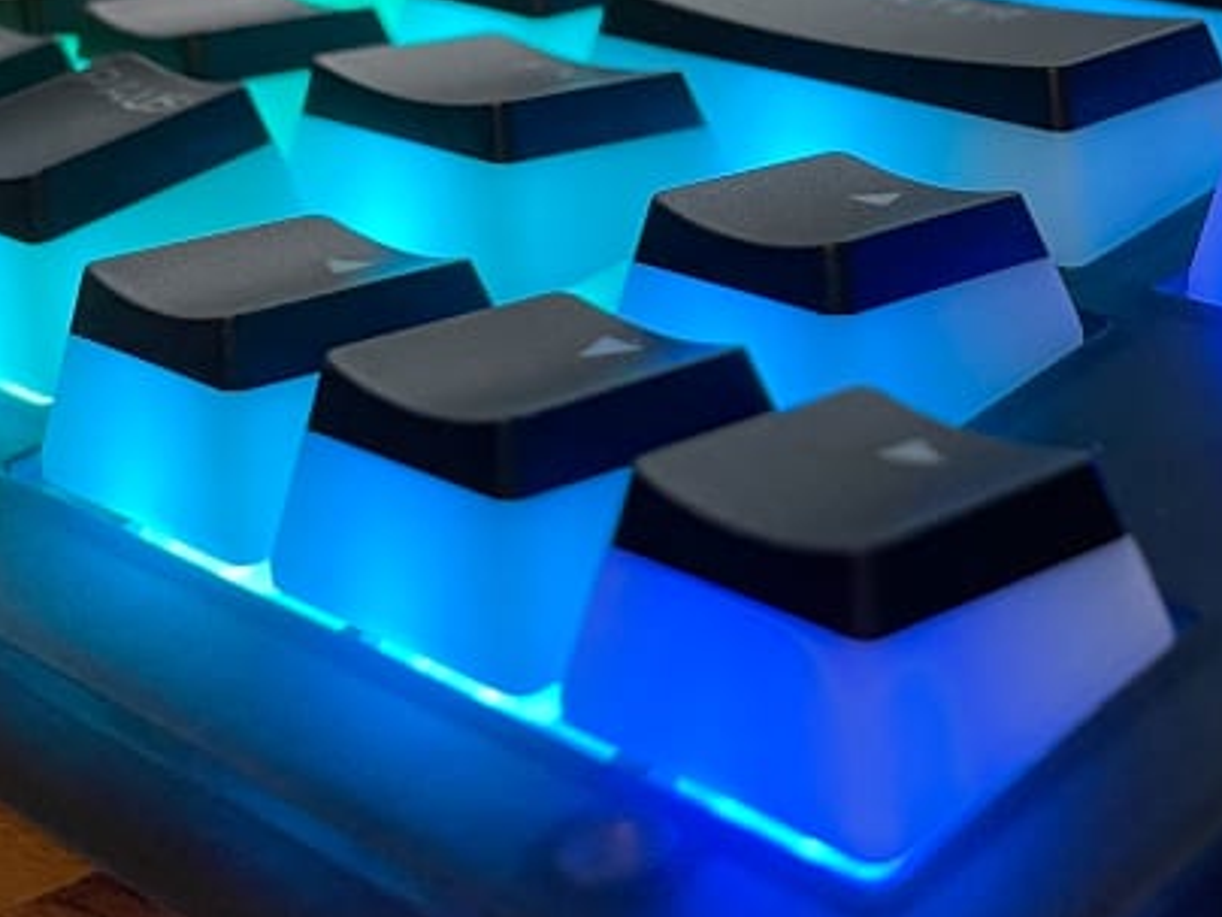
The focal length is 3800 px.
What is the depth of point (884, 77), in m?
0.221
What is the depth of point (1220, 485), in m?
0.190
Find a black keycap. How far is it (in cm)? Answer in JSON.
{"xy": [911, 37], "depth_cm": 22.4}
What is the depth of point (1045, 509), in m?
0.173
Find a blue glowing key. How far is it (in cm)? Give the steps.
Pixel: (945, 89)
Edge pixels: (612, 10), (1217, 149)
Apparent span = √((1217 - 612)² + (149 - 10)²) = 621 px
Real span ≈ 3.6 cm
Depth = focal length · real span / apparent span = 3800 · 3.6 / 621 = 22.0 cm
